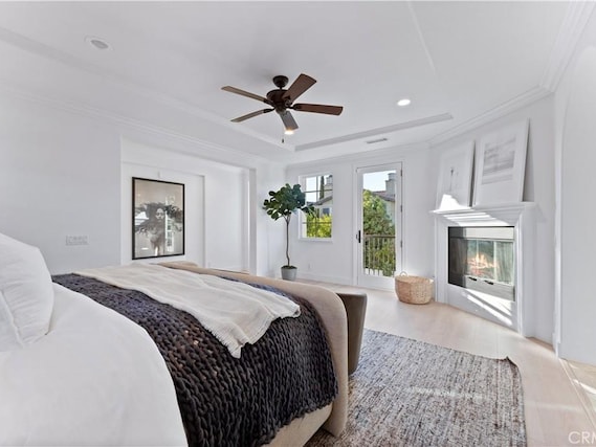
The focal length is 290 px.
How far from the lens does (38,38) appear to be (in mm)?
2018

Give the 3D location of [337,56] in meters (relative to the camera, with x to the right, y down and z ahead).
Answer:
(0.31, -1.33, 2.27)

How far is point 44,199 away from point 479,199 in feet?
15.3

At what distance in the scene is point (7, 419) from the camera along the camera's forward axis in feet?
1.72

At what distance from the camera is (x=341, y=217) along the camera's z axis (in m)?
5.34

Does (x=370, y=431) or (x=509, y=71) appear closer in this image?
(x=370, y=431)

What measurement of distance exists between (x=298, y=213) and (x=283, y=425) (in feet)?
16.1

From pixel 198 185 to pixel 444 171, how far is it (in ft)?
14.3

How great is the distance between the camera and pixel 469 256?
3724mm

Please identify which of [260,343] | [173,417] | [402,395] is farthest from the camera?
[402,395]

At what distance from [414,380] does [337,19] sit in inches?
99.0

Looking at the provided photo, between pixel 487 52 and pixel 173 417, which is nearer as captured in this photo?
pixel 173 417

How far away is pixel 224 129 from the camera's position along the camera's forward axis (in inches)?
146

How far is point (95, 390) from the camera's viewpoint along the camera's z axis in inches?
24.5

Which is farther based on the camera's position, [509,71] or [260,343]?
[509,71]

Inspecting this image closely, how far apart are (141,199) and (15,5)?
131 inches

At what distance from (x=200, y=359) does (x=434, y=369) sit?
1.98 m

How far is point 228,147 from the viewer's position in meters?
4.53

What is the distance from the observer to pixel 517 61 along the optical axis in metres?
2.32

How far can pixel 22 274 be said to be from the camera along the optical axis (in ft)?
2.64

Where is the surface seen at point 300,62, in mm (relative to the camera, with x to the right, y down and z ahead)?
(13, -1321, 2341)

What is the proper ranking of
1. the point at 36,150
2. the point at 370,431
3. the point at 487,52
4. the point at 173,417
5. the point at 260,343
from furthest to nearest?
the point at 36,150 > the point at 487,52 > the point at 370,431 > the point at 260,343 > the point at 173,417

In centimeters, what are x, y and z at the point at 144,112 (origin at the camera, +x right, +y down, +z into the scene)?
(-173, -125, 316)
